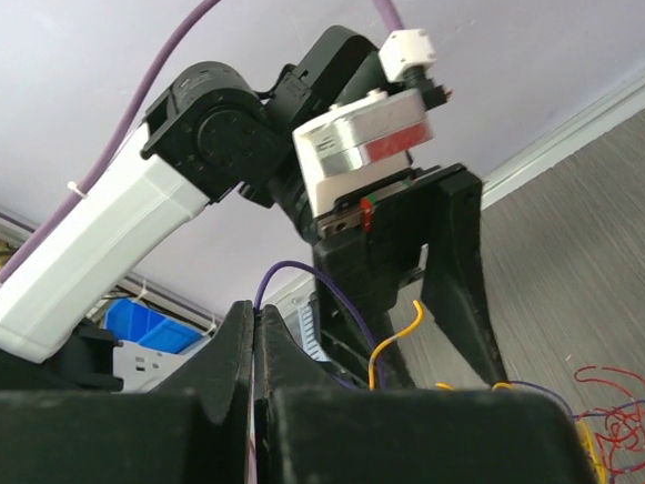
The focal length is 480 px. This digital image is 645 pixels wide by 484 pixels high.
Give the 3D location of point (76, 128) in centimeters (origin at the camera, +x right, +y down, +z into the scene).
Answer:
(-30.7, -14.3, 56.7)

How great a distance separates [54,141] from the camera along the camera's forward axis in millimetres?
574

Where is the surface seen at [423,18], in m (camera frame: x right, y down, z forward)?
(0.110, -0.249, 0.554)

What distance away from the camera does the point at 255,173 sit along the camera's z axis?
0.286 metres

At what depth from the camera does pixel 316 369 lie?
9.1cm

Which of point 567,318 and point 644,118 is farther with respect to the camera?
point 644,118

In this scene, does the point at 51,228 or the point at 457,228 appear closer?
the point at 457,228

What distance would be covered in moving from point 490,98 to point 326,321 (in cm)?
47.5

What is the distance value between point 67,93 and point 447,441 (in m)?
0.621

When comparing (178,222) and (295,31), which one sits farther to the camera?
(295,31)

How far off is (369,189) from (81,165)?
50.1 cm

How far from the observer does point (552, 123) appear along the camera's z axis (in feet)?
2.231

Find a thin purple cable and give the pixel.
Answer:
(323, 276)

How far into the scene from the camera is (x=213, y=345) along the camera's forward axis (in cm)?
10.1

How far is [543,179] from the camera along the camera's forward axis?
60.8 cm

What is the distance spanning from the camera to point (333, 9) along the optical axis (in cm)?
53.0

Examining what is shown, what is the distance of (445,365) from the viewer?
571 millimetres
